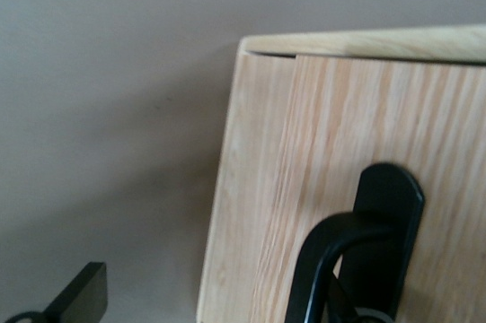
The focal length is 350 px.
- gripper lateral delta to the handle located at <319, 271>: 4.4 cm to the right
